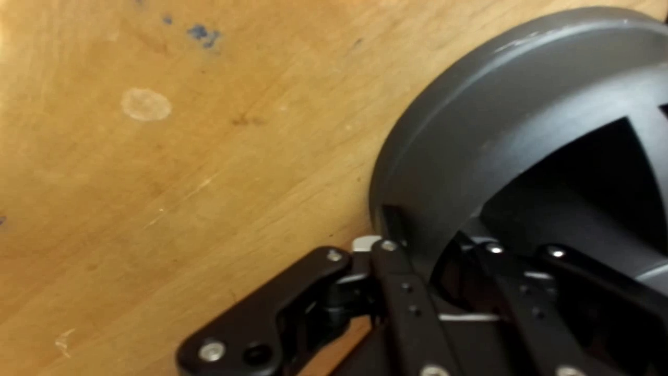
> Is the point at (26, 320) less than 0.29 m away from where the picture was taken?
yes
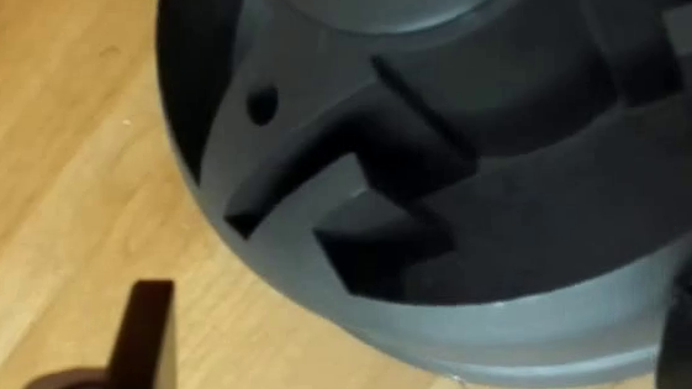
> Is the point at (626, 178) less than 0.14 m away from where the picture was taken?
no
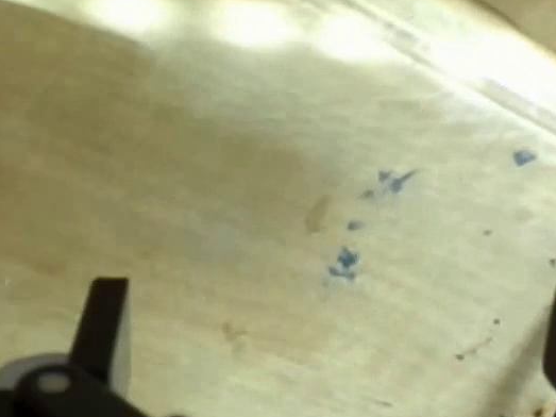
> Is the point at (97, 161) less than 0.11 m away from where the picture was taken?
no
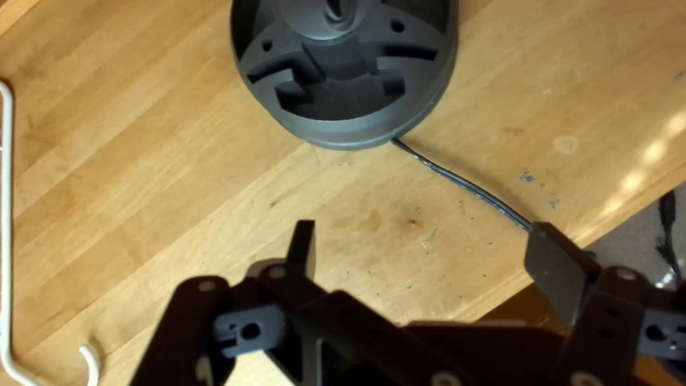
> Is the point at (350, 338) less than 0.1 m away from where the picture was taken?
yes
